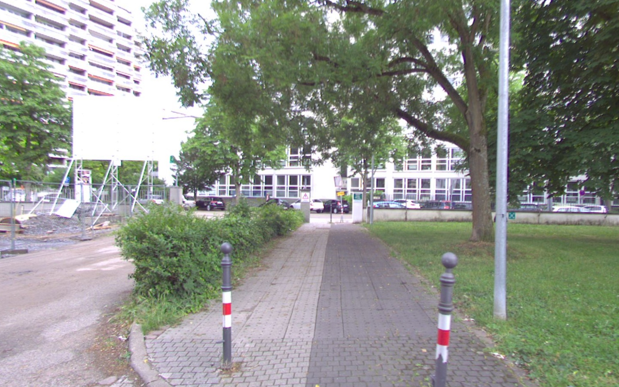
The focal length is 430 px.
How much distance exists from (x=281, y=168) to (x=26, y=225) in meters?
38.0

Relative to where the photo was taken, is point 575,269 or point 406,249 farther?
point 406,249

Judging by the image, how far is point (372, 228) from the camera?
57.3ft

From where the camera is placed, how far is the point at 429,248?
985 cm

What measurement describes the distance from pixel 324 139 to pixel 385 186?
3746cm

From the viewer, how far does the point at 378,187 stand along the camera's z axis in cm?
5530

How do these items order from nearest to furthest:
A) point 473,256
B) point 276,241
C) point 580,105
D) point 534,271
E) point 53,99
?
point 534,271 → point 473,256 → point 276,241 → point 580,105 → point 53,99

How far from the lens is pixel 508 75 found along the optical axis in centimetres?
452

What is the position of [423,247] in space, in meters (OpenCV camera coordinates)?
(2.71, 1.24, 10.01)

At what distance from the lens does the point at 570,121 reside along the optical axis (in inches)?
548

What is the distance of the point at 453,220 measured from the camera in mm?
24196

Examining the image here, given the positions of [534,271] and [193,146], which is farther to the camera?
[193,146]

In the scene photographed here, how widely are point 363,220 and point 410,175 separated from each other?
106 ft

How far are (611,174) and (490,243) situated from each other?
5.43 metres

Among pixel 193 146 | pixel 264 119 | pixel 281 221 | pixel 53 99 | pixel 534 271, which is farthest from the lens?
pixel 193 146

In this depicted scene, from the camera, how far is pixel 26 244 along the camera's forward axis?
520 inches

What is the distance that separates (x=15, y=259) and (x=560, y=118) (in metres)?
16.4

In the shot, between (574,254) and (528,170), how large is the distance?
17.3ft

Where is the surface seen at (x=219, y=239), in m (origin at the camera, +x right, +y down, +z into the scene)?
(-1.37, 0.68, 6.56)

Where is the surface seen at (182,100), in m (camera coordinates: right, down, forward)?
(-2.18, -1.57, 7.46)

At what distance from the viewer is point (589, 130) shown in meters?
13.0

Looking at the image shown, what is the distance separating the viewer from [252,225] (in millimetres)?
9580

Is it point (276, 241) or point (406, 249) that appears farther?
point (276, 241)
